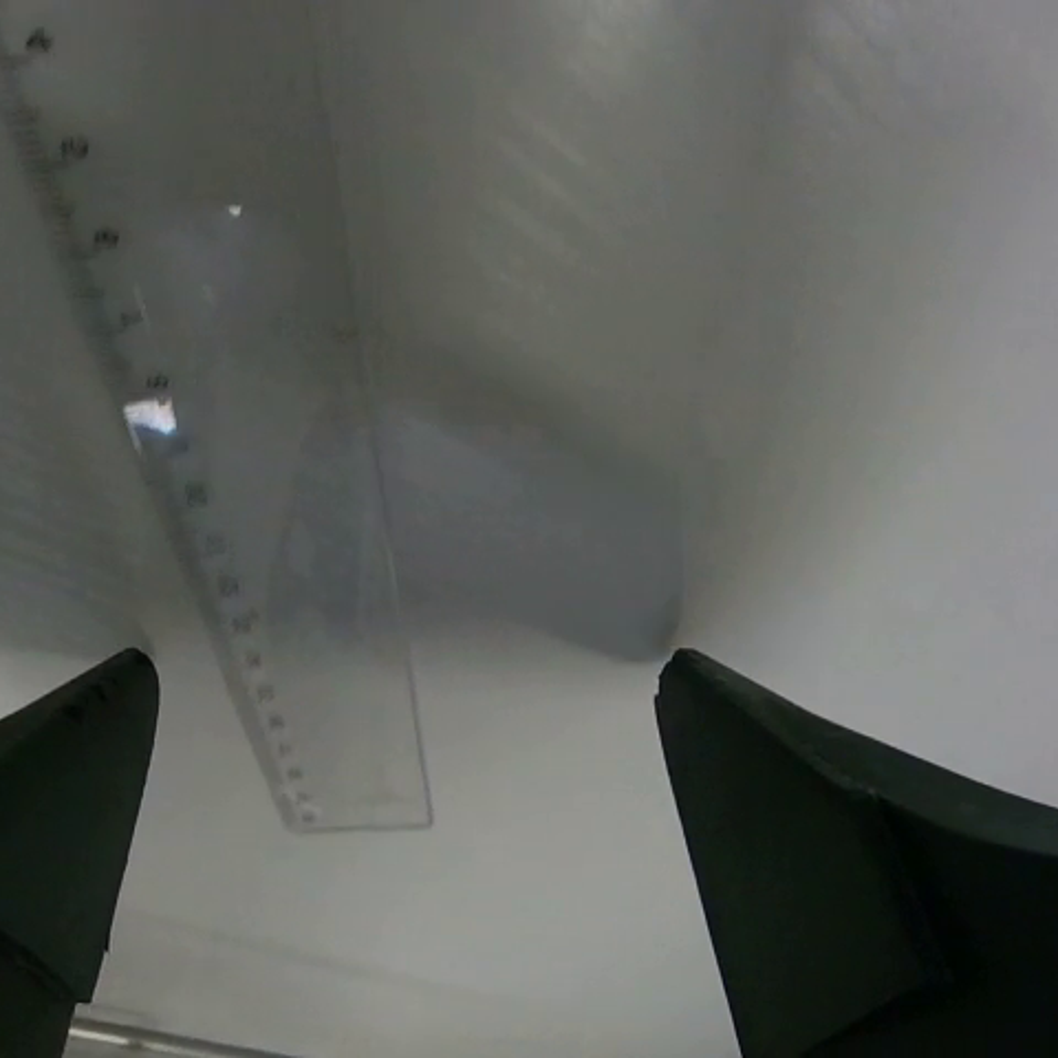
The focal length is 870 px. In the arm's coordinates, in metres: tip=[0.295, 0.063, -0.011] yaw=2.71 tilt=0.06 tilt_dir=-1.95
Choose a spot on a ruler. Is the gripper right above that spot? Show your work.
Ruler: at (289, 574)
Spot straight below the gripper: (404, 647)
Gap right in the image: about -0.018 m
Gap up in the image: about 0.019 m
Image right, in the arm's axes = (cos(yaw), sin(yaw)) = (cos(2.71), sin(2.71)) = (-0.908, 0.418)
Image up, in the arm's axes = (-sin(yaw), cos(yaw)) = (-0.418, -0.908)
Move = gap right * image right + gap up * image up = -0.018 * (-0.908, 0.418) + 0.019 * (-0.418, -0.908) = (0.008, -0.025) m
Goal = tip + move = (0.295, 0.063) + (0.008, -0.025) = (0.303, 0.038) m
Distance to move = sqrt(0.008^2 + (-0.025)^2) = 0.026 m
Lined up (within 0.02 m)? 0.026 >= 0.02, so no
